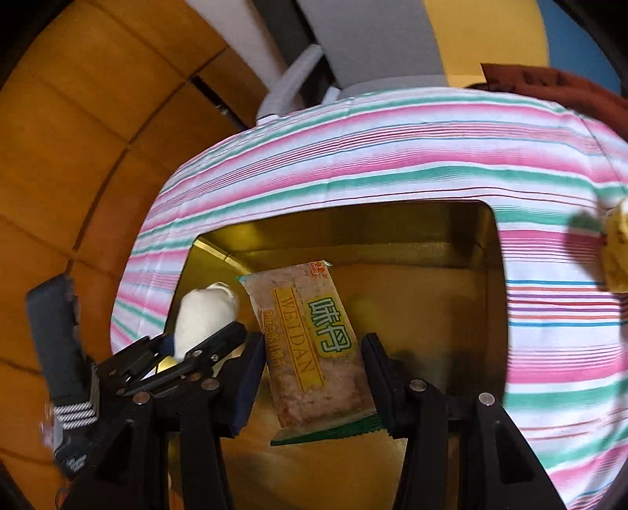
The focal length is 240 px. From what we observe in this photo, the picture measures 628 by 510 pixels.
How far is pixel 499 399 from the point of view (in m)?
0.075

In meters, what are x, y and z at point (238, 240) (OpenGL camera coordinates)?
(-0.074, 0.034, -0.234)

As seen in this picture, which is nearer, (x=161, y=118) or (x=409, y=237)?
(x=409, y=237)

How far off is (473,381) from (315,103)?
102.7 cm

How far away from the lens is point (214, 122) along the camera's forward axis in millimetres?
795

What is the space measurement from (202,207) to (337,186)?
24.9cm

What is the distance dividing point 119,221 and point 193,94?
579 millimetres

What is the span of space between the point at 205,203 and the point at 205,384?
1.177 feet

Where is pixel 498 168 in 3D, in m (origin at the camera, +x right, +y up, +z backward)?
(0.165, 0.094, -0.150)

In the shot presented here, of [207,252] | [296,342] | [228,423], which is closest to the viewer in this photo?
[228,423]

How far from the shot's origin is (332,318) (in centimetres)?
11.7

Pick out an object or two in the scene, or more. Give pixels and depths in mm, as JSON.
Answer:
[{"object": "flat snack packet", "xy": [314, 345], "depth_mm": 109}]

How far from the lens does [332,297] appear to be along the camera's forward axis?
12.5 centimetres

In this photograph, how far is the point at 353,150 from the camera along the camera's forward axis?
0.238 m

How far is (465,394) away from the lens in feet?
0.388

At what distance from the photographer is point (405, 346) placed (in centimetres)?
15.1

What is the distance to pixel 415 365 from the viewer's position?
0.469 feet

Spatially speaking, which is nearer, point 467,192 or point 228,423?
point 228,423
